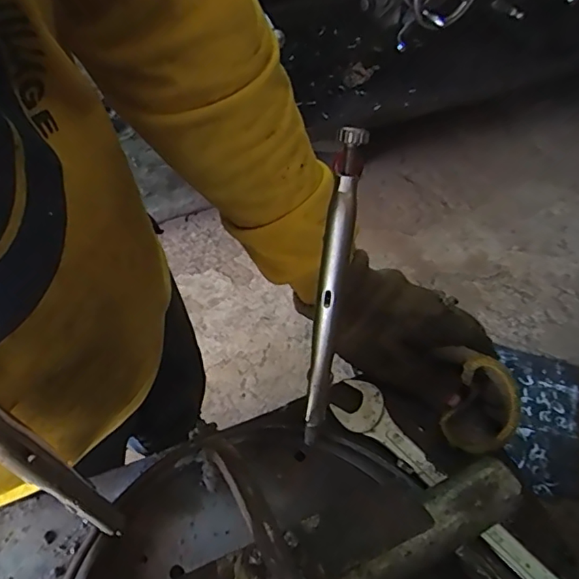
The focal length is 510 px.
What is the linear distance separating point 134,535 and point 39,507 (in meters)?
0.058

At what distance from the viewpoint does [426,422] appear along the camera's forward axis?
35.5cm

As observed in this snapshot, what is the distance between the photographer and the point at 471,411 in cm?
35.7

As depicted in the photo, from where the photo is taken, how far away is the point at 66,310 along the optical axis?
24.1 centimetres

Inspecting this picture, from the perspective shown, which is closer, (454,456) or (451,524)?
(451,524)

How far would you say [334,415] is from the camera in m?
0.342

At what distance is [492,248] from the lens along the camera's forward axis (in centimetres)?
160.6

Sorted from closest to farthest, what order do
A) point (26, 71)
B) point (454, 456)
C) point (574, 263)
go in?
1. point (26, 71)
2. point (454, 456)
3. point (574, 263)

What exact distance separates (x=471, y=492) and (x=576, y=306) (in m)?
1.434

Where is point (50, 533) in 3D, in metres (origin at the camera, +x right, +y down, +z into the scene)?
(-0.135, 0.138, 0.288)

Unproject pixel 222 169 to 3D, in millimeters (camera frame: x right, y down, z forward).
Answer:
(-42, -74, 316)

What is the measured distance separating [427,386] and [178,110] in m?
0.238

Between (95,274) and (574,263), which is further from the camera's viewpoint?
(574,263)

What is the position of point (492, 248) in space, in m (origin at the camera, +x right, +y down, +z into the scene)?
(0.639, -0.130, 1.607)

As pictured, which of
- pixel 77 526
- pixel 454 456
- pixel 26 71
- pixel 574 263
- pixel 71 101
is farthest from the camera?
pixel 574 263

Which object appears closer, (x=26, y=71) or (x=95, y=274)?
(x=26, y=71)

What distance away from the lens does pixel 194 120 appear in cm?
29.3

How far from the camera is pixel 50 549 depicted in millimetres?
284

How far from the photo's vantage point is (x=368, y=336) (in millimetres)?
353

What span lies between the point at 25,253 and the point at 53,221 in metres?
0.020

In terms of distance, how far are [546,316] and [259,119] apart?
1.424 m

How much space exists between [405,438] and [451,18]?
1.273m

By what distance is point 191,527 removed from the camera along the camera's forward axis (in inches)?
11.78
